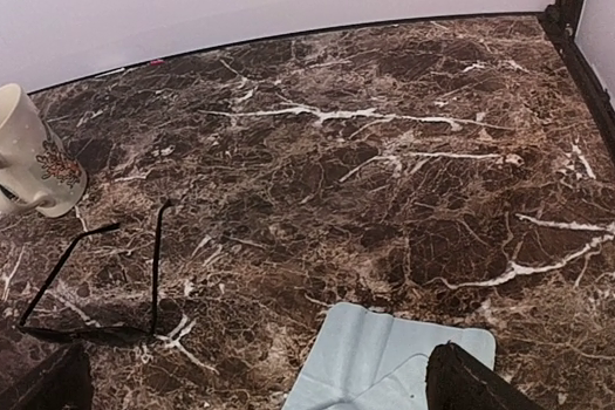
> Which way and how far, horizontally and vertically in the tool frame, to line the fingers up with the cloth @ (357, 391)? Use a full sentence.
The sideways and vertical offset from the gripper's axis to the cloth @ (357, 391) is 2.7 inches to the right and 6.0 inches down.
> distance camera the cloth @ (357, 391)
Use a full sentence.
The camera sees the cloth at a depth of 9.4 inches.
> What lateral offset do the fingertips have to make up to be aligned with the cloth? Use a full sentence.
The side-to-side move that centers the gripper on the cloth is 2.7 inches to the right.
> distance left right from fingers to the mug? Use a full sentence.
The sideways correction needed to align the end effector with the mug is 9.1 inches to the left.
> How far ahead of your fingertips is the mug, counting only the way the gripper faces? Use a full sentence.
The remaining forward travel before the fingers are even with the mug is 10.2 inches.
